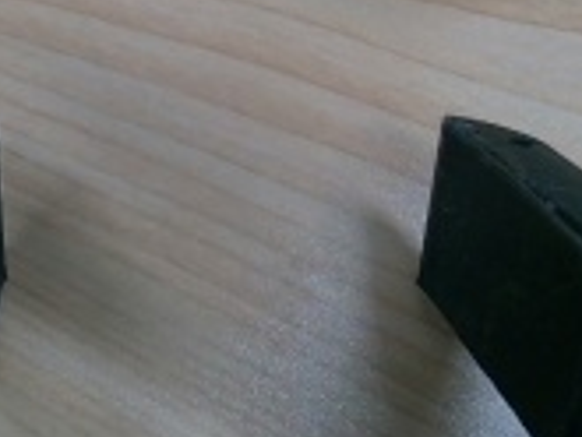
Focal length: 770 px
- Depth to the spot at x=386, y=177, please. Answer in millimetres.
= 118
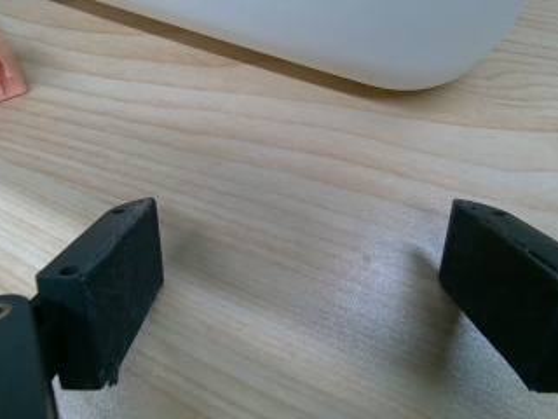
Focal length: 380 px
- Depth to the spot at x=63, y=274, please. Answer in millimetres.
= 63
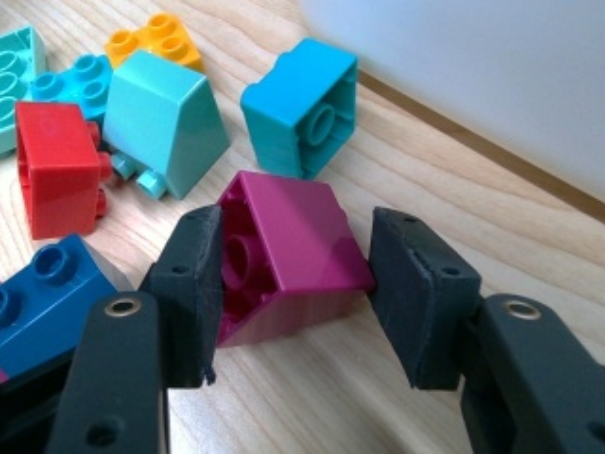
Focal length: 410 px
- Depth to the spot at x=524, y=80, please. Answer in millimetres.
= 103
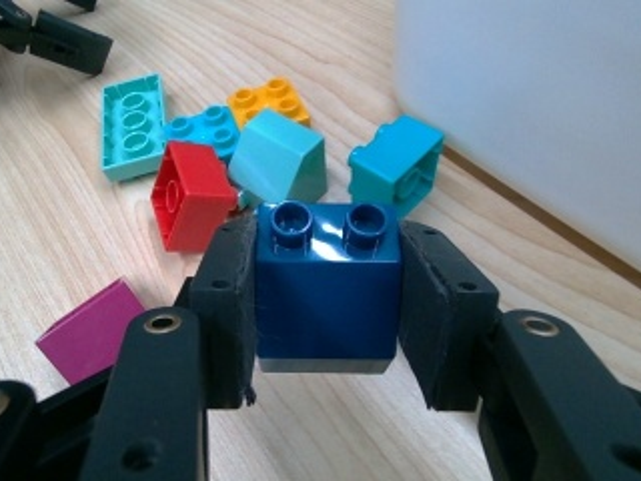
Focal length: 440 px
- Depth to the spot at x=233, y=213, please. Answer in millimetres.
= 185
